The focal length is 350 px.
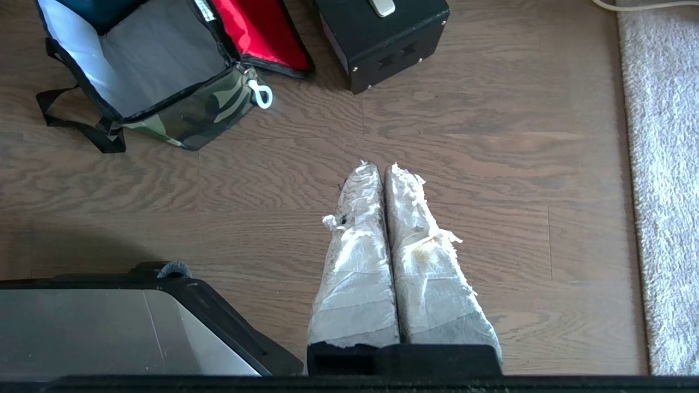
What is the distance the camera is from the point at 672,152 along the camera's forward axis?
1.978ft

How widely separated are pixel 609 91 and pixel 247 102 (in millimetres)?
632

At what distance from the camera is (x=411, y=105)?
0.636 metres

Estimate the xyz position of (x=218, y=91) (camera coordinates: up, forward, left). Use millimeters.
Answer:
(157, 518, 189)

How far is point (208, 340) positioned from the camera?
1.291ft

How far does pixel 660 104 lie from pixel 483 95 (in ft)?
0.996

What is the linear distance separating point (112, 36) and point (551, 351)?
3.212 ft

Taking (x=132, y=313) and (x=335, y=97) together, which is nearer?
(x=132, y=313)

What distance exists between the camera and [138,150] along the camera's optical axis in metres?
0.660

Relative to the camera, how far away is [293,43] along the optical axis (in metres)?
0.640

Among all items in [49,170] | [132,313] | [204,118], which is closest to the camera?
[132,313]

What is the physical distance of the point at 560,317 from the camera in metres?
0.593

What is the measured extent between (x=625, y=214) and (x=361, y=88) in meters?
0.503

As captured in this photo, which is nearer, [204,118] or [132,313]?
[132,313]

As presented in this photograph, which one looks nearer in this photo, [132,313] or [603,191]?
[132,313]

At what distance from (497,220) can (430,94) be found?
253 millimetres

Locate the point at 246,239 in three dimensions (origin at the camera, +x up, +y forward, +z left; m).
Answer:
(-0.073, 0.632, 0.181)

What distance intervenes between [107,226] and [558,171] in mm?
815

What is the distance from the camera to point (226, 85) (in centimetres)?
52.0

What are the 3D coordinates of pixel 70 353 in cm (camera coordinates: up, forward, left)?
(-17.6, 40.0, 31.4)

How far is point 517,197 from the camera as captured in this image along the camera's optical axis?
0.608 metres

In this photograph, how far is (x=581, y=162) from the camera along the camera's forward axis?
607mm

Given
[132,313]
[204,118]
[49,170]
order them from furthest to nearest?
[49,170], [204,118], [132,313]
